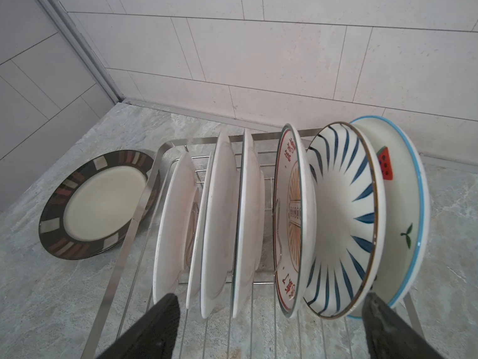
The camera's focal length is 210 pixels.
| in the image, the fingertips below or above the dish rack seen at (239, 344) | Above. |
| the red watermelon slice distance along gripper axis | 14 cm. |
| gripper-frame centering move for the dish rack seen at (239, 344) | Left 3 cm and down 22 cm. |
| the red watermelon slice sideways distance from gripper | Right 12 cm. |
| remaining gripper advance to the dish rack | 10 cm. |
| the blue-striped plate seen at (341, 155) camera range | 23 cm. |
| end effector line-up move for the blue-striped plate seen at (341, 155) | Right 9 cm and up 1 cm. |
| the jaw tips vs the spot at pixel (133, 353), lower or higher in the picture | Higher. |
